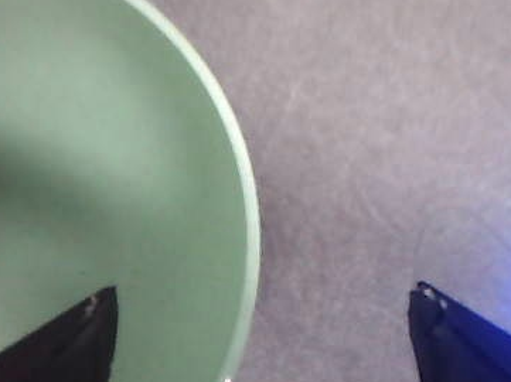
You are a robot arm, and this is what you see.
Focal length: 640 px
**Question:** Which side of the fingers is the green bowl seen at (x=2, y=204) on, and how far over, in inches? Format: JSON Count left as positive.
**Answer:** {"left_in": 3.8}

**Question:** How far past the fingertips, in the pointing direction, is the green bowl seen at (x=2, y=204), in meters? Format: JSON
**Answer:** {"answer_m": 0.105}

